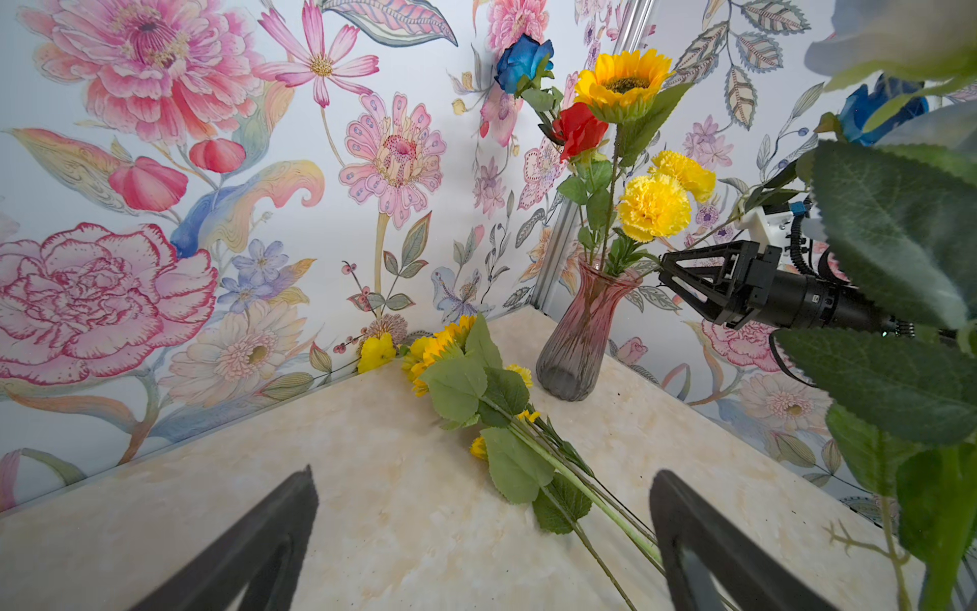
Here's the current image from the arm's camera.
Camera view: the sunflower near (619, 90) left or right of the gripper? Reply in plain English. In the photo, the sunflower near (619, 90) is found to the right of the gripper.
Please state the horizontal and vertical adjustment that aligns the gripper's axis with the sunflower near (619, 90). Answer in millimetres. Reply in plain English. To center the sunflower near (619, 90) on the tool axis, the gripper moves 131 mm right and 106 mm up.
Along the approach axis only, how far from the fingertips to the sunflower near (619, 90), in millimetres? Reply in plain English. To be level with the sunflower near (619, 90), the gripper must still advance 319 mm.
